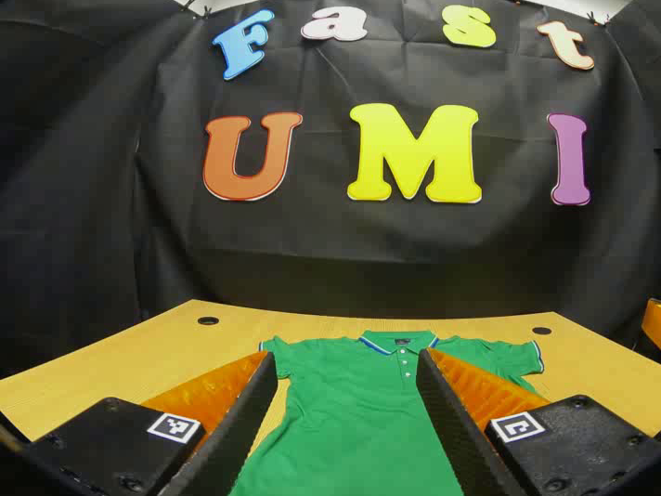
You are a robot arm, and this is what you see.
From where this photo was taken, how far away is the spot at pixel (499, 62)? A rough figure will do. Answer: Depth: 24 inches.
From the camera, how far is the spot at pixel (395, 252)? A rough figure will do. Answer: Its depth is about 28 inches.
depth from camera for the spot at pixel (317, 219)
A rough figure will do. Answer: Its depth is about 29 inches.
